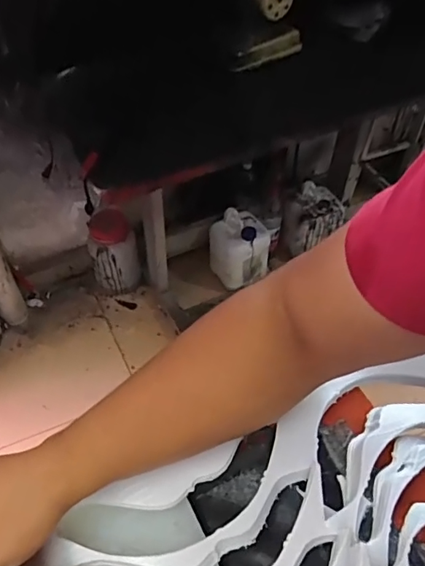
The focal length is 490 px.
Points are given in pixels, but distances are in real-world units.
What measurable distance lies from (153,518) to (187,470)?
44 mm

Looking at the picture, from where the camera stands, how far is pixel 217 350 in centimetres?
34.3

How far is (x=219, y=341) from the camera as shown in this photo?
0.343 metres

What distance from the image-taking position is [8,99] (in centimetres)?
142.6

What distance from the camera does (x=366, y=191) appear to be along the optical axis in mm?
2123

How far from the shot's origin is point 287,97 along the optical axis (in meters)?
1.589

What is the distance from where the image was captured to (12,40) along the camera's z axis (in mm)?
1334

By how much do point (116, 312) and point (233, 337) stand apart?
61.29 inches

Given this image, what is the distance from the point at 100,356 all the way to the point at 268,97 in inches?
38.57

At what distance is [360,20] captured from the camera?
1564 millimetres

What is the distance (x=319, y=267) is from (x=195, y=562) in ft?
0.710

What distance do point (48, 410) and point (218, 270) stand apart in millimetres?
809

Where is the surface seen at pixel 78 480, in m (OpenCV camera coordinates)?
(-0.088, 0.131, 0.291)

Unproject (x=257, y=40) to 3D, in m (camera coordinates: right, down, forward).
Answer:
(0.101, -0.596, 1.428)

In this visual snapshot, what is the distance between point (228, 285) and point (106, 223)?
500mm

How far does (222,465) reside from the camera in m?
0.365

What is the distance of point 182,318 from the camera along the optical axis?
1779mm

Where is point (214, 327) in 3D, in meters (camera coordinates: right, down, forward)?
(-0.001, 0.036, 0.343)
